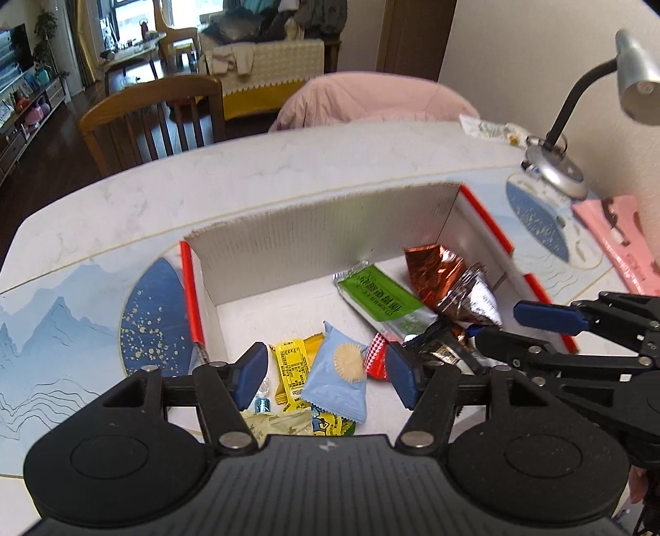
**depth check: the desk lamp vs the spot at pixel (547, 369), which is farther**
the desk lamp

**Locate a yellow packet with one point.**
(291, 366)

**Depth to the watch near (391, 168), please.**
not visible

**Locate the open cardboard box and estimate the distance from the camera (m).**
(330, 230), 0.289m

